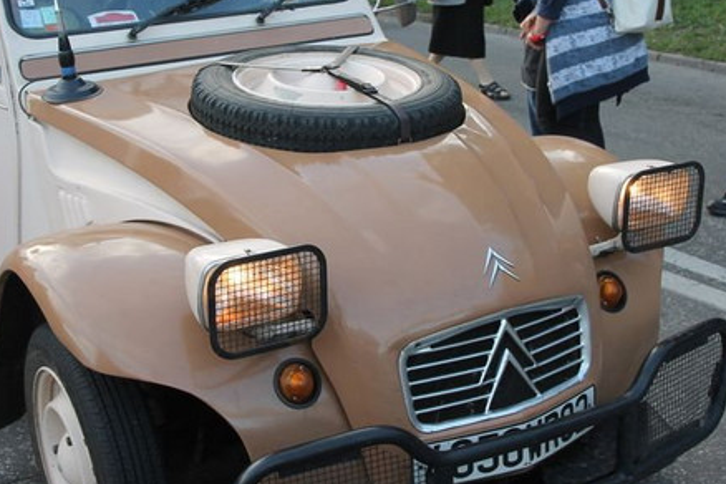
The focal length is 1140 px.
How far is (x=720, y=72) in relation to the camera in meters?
10.1

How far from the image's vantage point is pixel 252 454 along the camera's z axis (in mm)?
2604

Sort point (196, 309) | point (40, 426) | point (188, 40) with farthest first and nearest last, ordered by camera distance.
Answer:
point (188, 40)
point (40, 426)
point (196, 309)

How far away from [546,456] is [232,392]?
779mm

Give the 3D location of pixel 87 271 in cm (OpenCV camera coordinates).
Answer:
(-68, 7, 280)

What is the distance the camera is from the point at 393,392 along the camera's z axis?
2.64 metres

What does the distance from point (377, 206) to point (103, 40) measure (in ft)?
4.69

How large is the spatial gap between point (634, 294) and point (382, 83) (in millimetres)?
935

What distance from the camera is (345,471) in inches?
103

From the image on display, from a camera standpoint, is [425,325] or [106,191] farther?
[106,191]

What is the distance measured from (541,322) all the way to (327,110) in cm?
80

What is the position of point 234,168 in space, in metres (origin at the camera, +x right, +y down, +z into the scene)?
(-0.34, -0.19, 2.98)

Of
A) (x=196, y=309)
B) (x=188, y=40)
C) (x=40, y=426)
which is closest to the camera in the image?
(x=196, y=309)

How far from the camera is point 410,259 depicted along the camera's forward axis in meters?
2.76

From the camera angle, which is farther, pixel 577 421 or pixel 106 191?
pixel 106 191

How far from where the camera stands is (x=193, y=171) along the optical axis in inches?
118

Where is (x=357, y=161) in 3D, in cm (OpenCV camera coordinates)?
(-2, -21, 299)

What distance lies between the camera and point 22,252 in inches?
118

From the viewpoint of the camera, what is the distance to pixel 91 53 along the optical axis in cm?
375

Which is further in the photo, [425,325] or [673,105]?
[673,105]

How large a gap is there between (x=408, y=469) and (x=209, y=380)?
0.50 metres

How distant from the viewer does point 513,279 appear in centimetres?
279

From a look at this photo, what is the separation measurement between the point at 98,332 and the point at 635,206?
1.50 m
